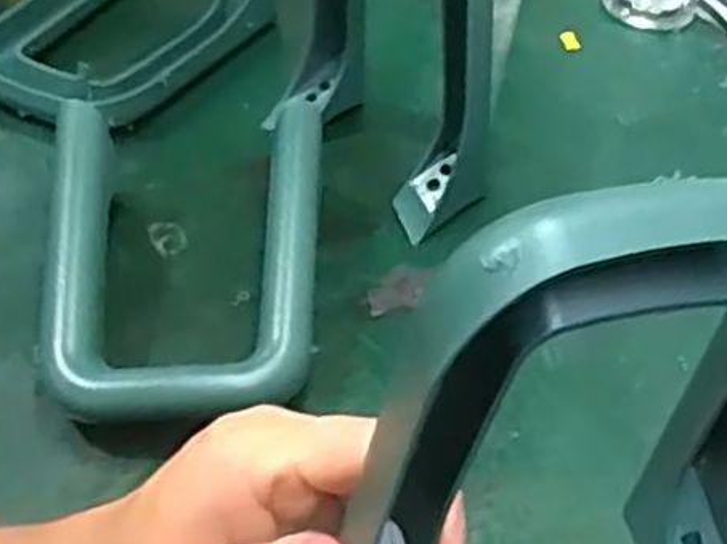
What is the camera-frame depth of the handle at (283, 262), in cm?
43.3
